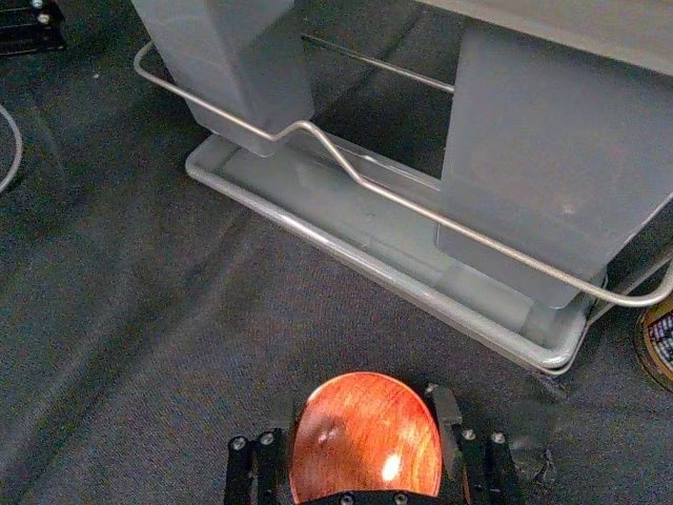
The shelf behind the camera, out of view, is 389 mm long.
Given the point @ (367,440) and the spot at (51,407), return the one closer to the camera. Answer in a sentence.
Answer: The nearer one is the point @ (367,440).
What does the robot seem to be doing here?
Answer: It seems to be holding a reddish rounded object near a rack with grey containers, perhaps to put it away.
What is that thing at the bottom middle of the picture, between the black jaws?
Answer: It's a rounded, glossy reddish-orange object that looks like wood.
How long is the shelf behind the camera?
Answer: The shelf behind the camera is 389 mm long.
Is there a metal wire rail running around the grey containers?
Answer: Yes, there is.
